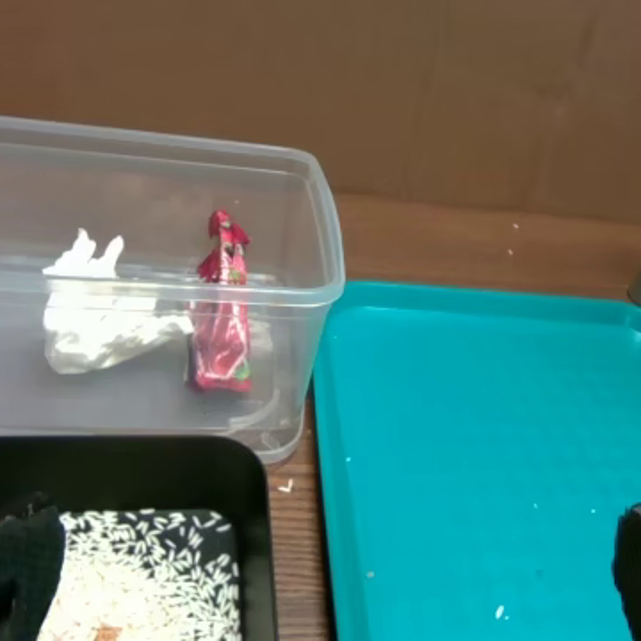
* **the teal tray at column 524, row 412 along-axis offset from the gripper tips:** 235 mm.
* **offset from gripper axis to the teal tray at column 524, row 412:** Right: 116 mm / down: 141 mm.
